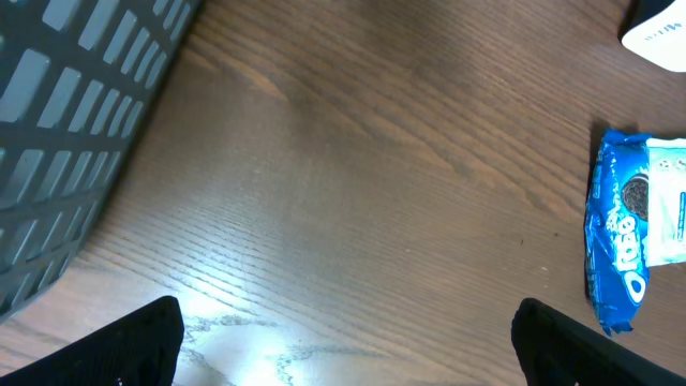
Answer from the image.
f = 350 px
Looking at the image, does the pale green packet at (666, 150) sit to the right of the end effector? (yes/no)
Yes.
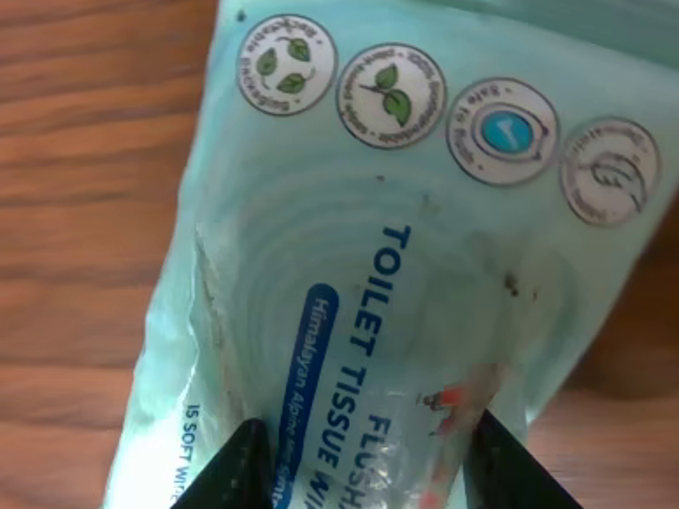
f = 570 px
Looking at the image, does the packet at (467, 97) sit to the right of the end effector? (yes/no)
Yes.
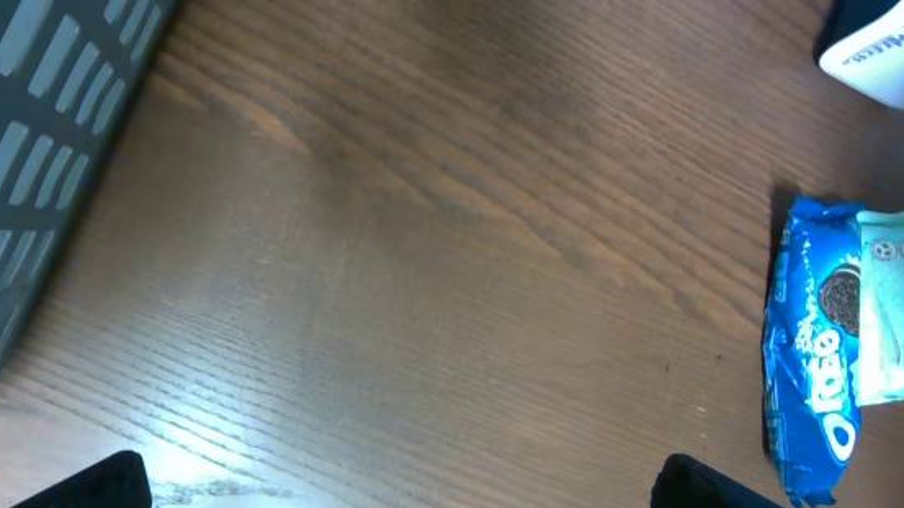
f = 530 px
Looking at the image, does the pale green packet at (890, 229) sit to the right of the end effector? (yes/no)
Yes.
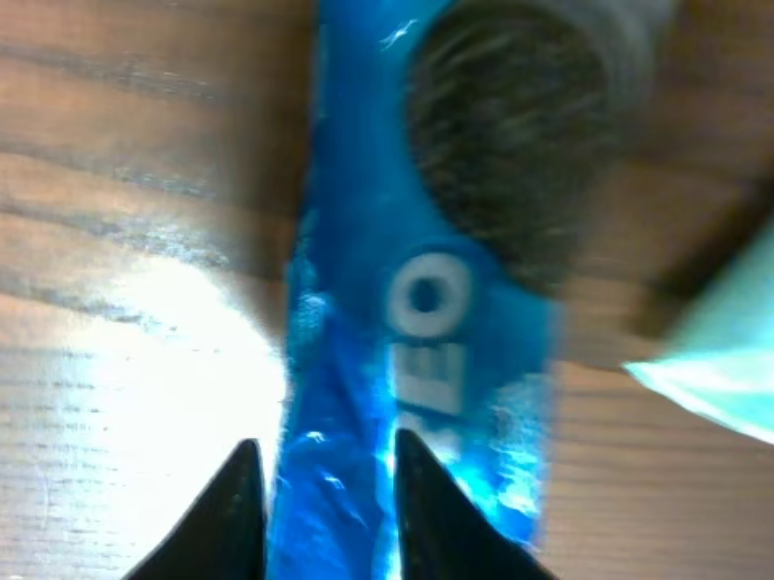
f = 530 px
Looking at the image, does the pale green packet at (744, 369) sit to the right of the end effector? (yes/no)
Yes.
